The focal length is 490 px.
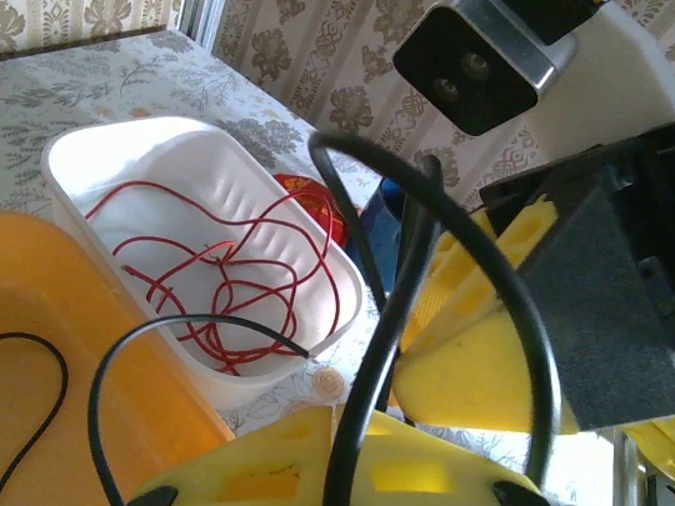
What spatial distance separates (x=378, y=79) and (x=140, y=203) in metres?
0.353

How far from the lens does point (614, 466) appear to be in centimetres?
45.5

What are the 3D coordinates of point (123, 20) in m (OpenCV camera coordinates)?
(-0.265, -0.287, 0.589)

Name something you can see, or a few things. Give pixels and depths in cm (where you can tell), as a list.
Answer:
- red cable (228, 279)
- black cable (386, 314)
- white bin (83, 158): 37.0 cm

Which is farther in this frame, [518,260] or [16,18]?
[16,18]

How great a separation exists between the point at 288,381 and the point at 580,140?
0.910ft

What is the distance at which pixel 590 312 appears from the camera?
0.109 metres

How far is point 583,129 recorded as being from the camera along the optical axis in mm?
150

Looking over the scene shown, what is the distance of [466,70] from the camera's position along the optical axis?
0.477 feet

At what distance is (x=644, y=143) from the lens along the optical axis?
0.399 ft

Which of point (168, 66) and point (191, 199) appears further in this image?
point (168, 66)

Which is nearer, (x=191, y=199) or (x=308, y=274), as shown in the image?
(x=308, y=274)

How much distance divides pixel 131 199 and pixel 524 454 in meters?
0.403

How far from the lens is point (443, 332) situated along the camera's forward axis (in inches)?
4.54

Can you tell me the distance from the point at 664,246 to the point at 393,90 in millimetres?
540

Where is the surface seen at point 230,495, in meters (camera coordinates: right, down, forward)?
(-0.015, 0.034, 0.067)

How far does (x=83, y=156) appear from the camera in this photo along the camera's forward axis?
1.210ft

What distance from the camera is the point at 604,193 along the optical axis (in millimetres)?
112
